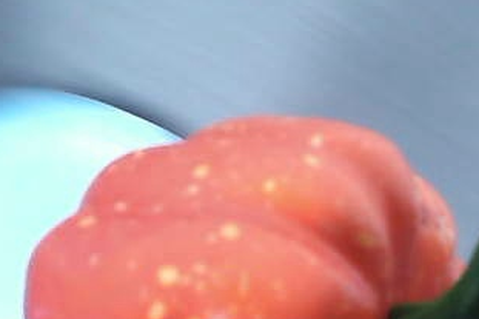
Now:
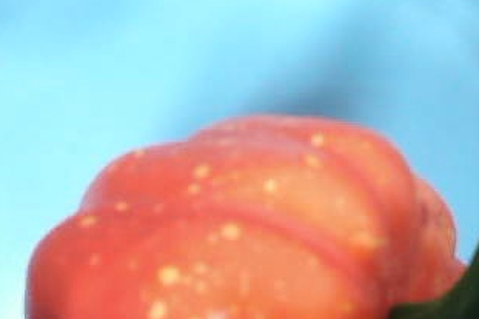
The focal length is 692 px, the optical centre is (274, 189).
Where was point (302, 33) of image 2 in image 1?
hidden
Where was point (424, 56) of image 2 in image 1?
hidden
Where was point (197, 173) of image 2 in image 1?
moved
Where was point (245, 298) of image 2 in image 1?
moved
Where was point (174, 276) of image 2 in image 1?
moved
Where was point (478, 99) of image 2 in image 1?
hidden
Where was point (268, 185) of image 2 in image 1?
moved
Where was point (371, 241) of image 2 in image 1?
moved
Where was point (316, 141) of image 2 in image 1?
moved
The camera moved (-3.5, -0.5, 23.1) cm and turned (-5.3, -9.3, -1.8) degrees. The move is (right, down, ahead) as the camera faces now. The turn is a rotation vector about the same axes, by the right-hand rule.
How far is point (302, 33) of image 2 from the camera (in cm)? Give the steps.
Match in image 1: hidden, so can't triangulate
Depth ~ 17.6 cm
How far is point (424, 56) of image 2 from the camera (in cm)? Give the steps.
Match in image 1: hidden, so can't triangulate
Depth ~ 17.5 cm
